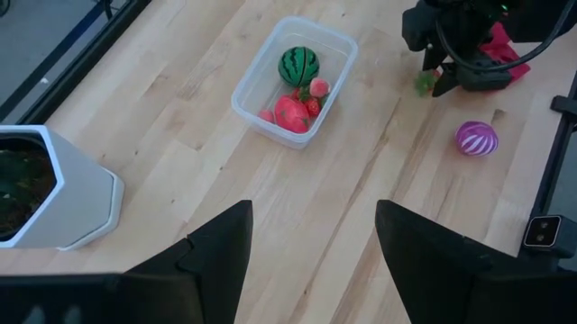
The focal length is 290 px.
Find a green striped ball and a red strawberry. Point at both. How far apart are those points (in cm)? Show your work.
Green striped ball: at (299, 66), depth ≈ 42.1 cm
Red strawberry: at (290, 114), depth ≈ 40.7 cm
Gap across the image ≈ 7.4 cm
Depth gap = 42.1 − 40.7 = 1.4 cm
Straight-line distance = √(gap across the image² + depth gap²) = √(7.4² + 1.4²) = 7.5 cm
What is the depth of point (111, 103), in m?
0.475
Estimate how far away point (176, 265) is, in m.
0.061
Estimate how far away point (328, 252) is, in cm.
39.7
